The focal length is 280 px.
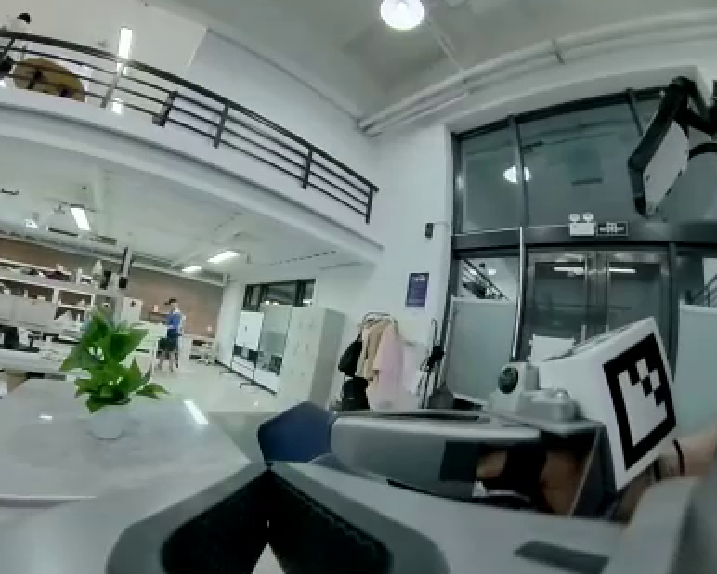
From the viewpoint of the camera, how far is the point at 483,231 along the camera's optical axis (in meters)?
3.78

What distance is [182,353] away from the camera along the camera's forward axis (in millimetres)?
5141

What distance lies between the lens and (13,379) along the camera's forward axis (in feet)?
3.91

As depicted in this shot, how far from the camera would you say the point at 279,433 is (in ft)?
3.07

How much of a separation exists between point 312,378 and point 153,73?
4.53 metres

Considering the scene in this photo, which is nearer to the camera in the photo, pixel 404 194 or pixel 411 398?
pixel 411 398

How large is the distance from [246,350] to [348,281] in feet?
10.02

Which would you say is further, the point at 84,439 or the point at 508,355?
the point at 508,355

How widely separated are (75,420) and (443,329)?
12.618ft

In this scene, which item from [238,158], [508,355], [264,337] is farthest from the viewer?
[264,337]

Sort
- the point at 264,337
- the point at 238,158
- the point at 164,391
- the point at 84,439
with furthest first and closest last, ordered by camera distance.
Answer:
the point at 264,337 → the point at 238,158 → the point at 164,391 → the point at 84,439

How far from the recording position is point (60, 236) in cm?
157.7

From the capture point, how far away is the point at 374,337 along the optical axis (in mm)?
3521

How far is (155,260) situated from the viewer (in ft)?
17.02

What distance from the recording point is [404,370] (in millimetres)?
3585

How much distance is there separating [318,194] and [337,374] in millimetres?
2763

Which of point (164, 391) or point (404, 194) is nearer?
point (164, 391)

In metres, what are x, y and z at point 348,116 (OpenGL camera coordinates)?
(-0.037, 2.964, -4.676)

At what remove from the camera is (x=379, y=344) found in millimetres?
3427

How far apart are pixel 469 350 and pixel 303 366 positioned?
7.917 ft

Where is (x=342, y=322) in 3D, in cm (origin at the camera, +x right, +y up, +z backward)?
(-24.3, -56.7, -457.5)

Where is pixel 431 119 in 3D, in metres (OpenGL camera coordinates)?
(1.282, 2.659, -4.420)

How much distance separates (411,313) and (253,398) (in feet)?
10.29
